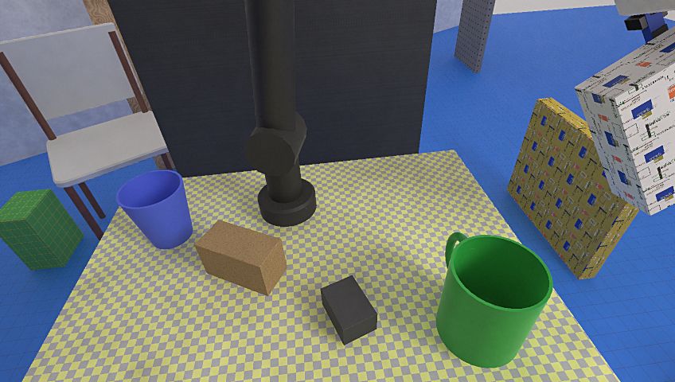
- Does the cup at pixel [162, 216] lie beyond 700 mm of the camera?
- no
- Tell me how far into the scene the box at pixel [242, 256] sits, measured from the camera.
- about 420 mm
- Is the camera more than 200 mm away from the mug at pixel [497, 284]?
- yes
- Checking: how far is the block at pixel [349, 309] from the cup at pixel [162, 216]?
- about 278 mm
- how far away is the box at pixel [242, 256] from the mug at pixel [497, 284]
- about 300 mm
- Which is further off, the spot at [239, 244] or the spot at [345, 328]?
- the spot at [239, 244]
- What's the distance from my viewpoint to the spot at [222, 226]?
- about 462 mm
